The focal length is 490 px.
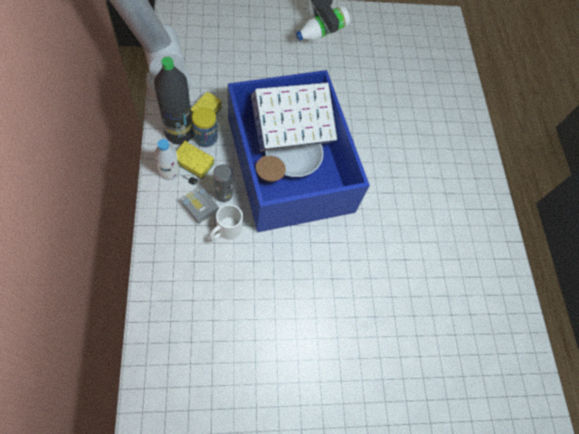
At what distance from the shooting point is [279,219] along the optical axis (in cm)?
134.8

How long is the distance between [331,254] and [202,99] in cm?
62.5

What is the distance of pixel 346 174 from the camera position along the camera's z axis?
143.2cm

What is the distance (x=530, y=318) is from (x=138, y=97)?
2.204 m

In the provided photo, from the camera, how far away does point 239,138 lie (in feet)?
4.531

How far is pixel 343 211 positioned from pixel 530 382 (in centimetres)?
67.3

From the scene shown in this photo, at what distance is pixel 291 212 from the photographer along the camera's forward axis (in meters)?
1.332

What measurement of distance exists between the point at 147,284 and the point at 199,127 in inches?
18.22

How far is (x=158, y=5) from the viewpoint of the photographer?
1723mm

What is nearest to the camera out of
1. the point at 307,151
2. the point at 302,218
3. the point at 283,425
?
the point at 283,425

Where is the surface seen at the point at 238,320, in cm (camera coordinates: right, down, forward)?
(-13.4, 27.1, 128.5)

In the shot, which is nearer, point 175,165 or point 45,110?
point 45,110

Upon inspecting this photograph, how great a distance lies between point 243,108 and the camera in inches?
59.13

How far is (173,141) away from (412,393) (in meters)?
0.976

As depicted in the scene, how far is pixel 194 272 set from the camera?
1.327 metres

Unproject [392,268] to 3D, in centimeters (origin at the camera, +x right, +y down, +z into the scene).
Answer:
(29.2, 14.5, 139.4)

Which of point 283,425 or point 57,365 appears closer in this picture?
point 283,425

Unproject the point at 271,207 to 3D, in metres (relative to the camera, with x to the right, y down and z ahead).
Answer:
(-0.046, -0.024, 1.266)

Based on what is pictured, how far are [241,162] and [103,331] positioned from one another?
86.3cm

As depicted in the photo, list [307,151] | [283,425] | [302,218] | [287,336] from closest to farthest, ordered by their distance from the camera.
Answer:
[283,425] → [287,336] → [302,218] → [307,151]

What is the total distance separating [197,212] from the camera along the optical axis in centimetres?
137.4

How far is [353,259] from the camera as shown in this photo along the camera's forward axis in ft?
4.567

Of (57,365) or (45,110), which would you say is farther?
(57,365)
